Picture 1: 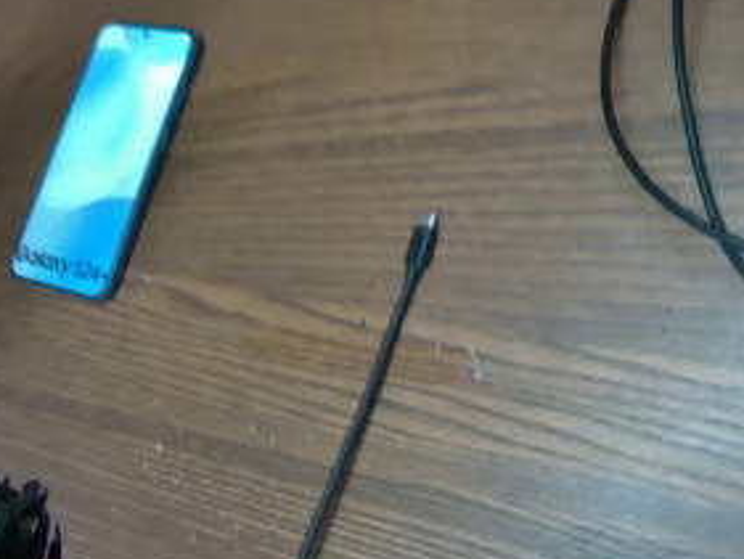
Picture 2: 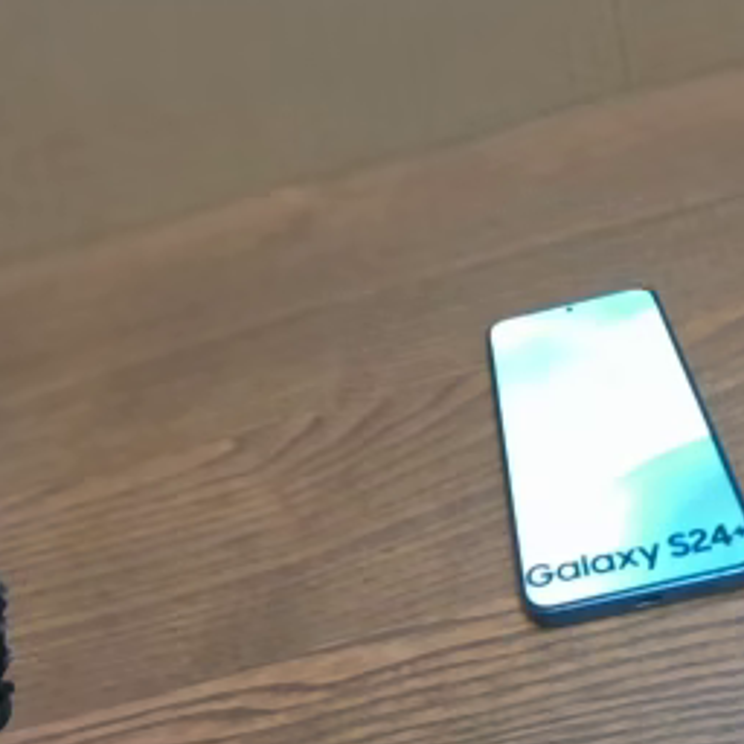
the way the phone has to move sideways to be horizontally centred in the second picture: left.
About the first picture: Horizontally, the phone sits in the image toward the left.
